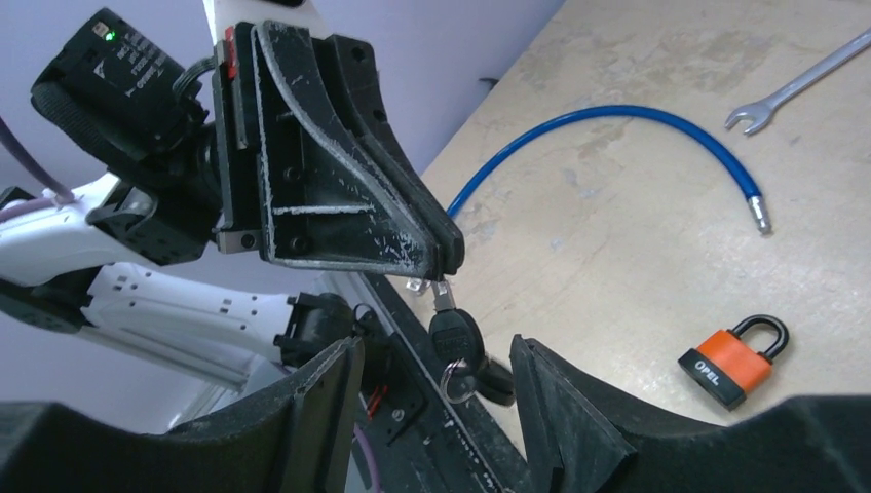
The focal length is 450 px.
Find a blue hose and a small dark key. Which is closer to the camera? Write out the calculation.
Blue hose: at (618, 110), depth ≈ 53.5 cm
Small dark key: at (455, 333), depth ≈ 15.1 cm
Compare the depths: 15.1 < 53.5
Closer: small dark key
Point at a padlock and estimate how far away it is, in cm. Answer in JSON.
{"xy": [724, 365], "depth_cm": 31.6}
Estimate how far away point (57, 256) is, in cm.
35.5
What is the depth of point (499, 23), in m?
0.754
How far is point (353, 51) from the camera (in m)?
0.201
